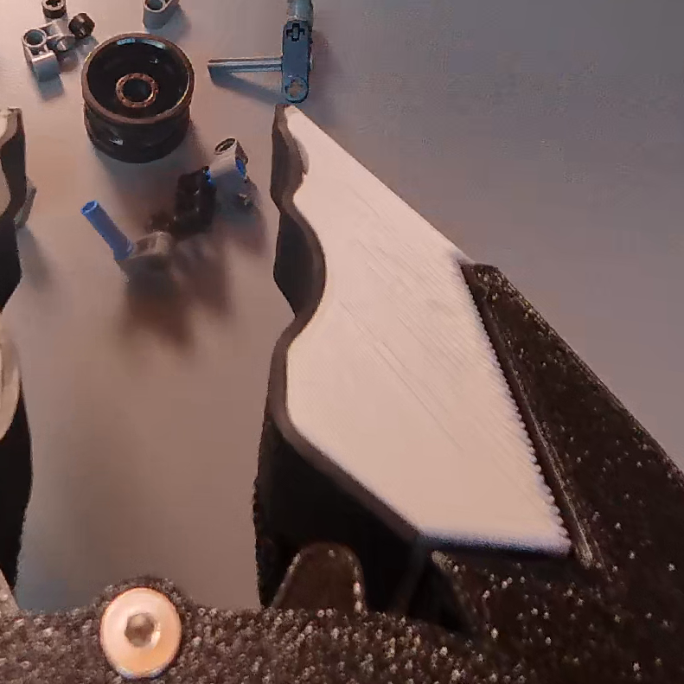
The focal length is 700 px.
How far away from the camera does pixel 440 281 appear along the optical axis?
99 millimetres

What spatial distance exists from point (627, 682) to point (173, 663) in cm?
3.5

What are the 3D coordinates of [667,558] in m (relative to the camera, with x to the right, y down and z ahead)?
(0.026, 0.017, 0.076)

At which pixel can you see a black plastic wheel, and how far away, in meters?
(137, 94), 0.177 meters

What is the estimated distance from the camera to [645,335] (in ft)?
0.69

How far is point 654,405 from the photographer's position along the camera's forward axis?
0.20 m

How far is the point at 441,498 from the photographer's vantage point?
0.07m

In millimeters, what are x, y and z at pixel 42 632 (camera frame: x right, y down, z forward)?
(-23, 21, 54)

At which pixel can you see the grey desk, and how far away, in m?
[545, 80], 0.230 m

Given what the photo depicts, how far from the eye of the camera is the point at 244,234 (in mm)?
186

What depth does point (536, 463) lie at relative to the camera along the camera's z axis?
0.08m

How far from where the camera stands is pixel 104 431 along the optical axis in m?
0.16

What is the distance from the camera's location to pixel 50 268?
16.8cm
